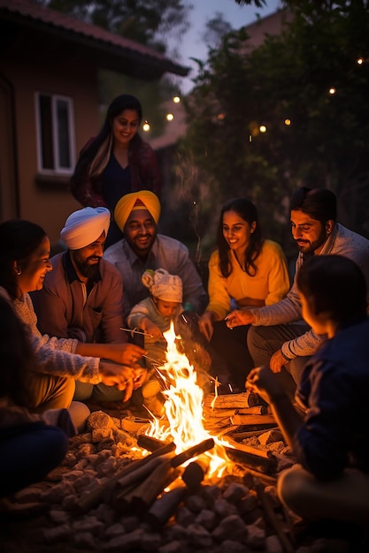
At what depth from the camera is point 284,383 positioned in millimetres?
5070

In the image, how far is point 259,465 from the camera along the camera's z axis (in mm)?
3623

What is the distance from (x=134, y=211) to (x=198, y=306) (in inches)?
48.1

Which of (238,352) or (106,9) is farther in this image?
(106,9)

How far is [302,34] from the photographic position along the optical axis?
9.80 metres

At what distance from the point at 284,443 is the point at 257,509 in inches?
43.8

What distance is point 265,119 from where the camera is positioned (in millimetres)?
10875

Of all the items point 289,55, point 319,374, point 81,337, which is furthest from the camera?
point 289,55

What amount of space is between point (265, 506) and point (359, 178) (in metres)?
9.05

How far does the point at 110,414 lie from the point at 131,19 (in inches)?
853

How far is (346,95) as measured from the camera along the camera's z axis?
31.7 ft

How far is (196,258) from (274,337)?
10.8 ft

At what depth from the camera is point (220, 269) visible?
5.84 metres

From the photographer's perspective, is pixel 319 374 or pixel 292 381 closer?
pixel 319 374

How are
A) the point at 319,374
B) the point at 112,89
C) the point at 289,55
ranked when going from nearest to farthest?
the point at 319,374 < the point at 289,55 < the point at 112,89

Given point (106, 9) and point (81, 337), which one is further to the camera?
point (106, 9)

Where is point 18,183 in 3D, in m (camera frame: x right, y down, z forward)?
(-3.30, -1.85, 11.52)

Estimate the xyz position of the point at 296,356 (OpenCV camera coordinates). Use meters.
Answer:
(0.88, 0.62, 4.54)

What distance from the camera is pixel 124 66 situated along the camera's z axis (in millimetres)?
13266

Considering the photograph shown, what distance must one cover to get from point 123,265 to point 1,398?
3.07 m

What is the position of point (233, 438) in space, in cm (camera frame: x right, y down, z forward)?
(37, 122, 439)

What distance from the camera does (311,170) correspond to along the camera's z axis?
35.9 feet

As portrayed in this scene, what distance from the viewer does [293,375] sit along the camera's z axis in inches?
184
